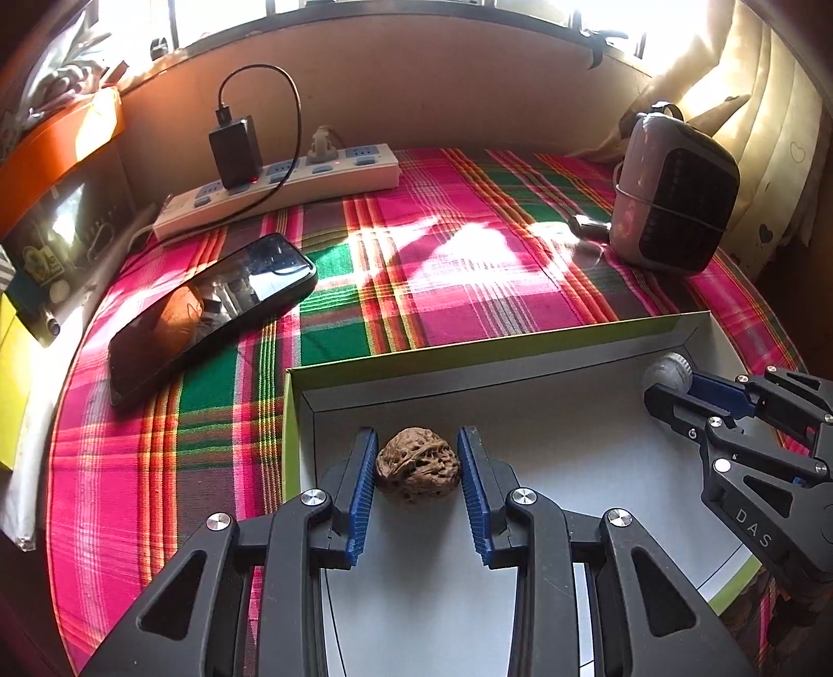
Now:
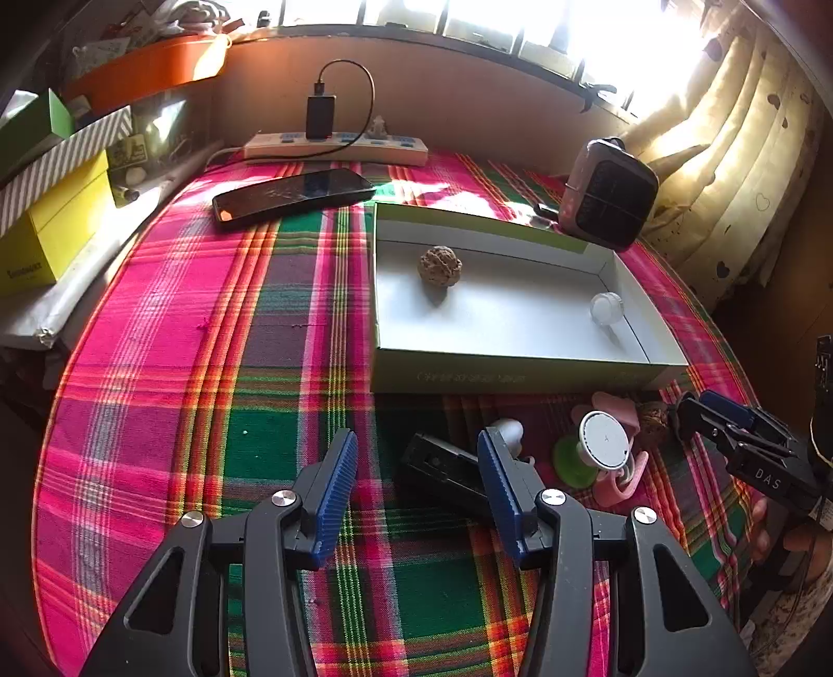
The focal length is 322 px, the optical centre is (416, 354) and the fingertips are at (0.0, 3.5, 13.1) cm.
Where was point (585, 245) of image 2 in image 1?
[675, 320]
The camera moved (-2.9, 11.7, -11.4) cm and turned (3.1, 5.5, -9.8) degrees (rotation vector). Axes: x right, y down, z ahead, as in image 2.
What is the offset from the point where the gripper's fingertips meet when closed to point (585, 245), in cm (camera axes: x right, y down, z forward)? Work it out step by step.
In image 1: (675, 320)
Lens distortion: too large to triangulate
Estimated depth ~ 26.5 cm
Right of the camera ~ 16.2 cm
Down from the camera ~ -10.4 cm
Offset = (right, down, depth) - fingertips = (16.2, -10.4, 26.5) - (0.0, 3.5, 13.1) = (16.2, -13.9, 13.4) cm
Between the fingers? no
